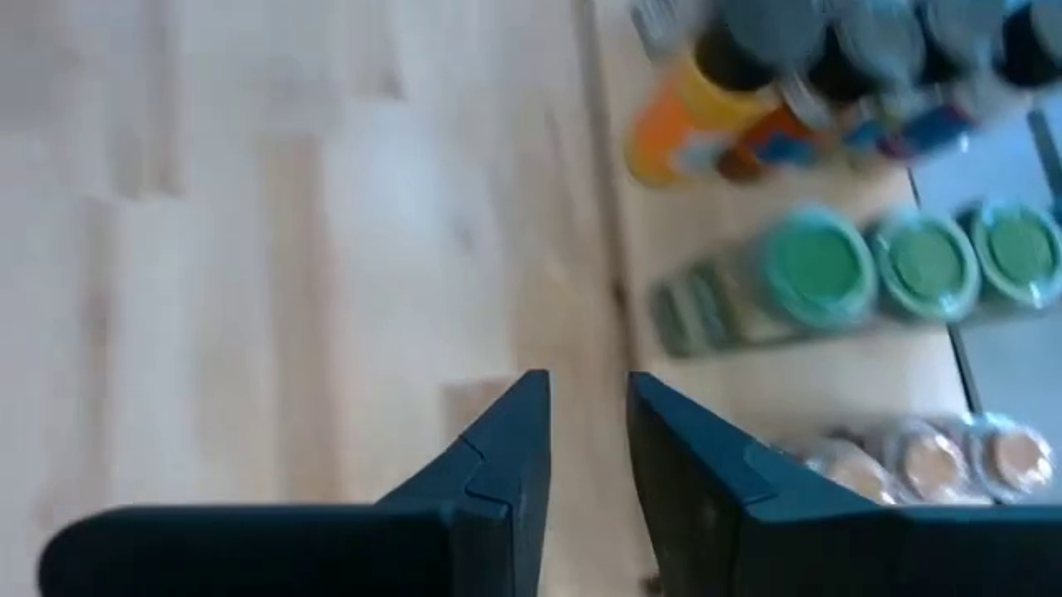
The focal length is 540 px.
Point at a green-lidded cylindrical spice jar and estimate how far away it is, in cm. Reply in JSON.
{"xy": [920, 242], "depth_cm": 20.0}
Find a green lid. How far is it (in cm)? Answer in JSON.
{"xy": [817, 262], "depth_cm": 19.3}
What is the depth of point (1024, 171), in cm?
37.4
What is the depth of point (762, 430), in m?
0.284
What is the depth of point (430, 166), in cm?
32.8
